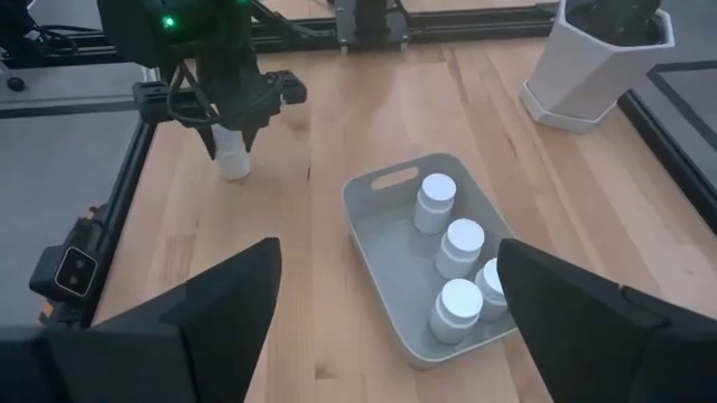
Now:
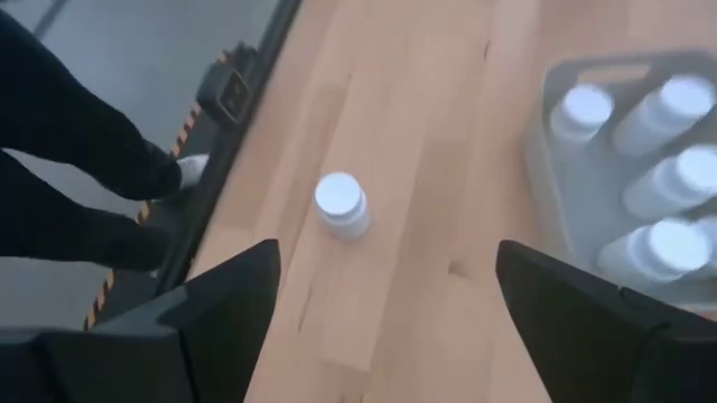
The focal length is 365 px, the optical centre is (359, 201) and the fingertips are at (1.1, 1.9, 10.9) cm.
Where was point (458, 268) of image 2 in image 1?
[324, 369]
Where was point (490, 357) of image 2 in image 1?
out of view
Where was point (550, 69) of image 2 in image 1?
[346, 185]
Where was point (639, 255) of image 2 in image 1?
[444, 314]
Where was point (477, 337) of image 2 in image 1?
out of view
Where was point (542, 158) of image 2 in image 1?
[360, 252]
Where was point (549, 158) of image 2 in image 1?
[361, 248]
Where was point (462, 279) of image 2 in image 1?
[329, 380]
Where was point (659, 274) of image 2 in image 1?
[463, 323]
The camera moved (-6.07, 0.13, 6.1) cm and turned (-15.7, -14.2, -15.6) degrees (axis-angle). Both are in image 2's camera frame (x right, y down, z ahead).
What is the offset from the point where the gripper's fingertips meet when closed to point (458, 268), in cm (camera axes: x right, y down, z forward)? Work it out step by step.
In image 1: (324, 369)
Lens distortion: small
Corrected for the turn = (324, 369) rotated by (15.7, 14.2, 15.6) degrees = (386, 257)
Disparity in x = 386 - 458 = -72 px
Pixels from centre = 386 - 359 = 27 px
Depth = (focal length * move right - pixels from centre * move ahead) / disparity = (365 * (-6.07) - 27 * 6.1) / (-72) = (-2215.55 - 164.7) / (-72) = -2380.25 / (-72) = 33.1 cm
Right of the camera = (x - centre x) * depth / focal length = (458 - 359) * 33.1 / 365 = 9.0 cm
Down from the camera = (y - centre y) * depth / focal length = (268 - 201) * 33.1 / 365 = 6.1 cm
From the fingertips = (right, down, depth) - fingertips = (9.0, 6.1, 33.1) - (1.1, 1.9, 10.9) = (7.9, 4.2, 22.2) cm
Is that point where the fingertips would close? no
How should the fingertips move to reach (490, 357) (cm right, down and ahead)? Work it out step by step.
In image 1: out of view, so can't triangulate
Estimated depth: about 29.6 cm
Right of the camera: about 10.7 cm
Down from the camera: about 12.8 cm
From the fingertips = (right, down, depth) - fingertips = (10.7, 12.8, 29.6) - (1.1, 1.9, 10.9) = (9.6, 10.9, 18.7) cm
Is that point where the fingertips would close? no
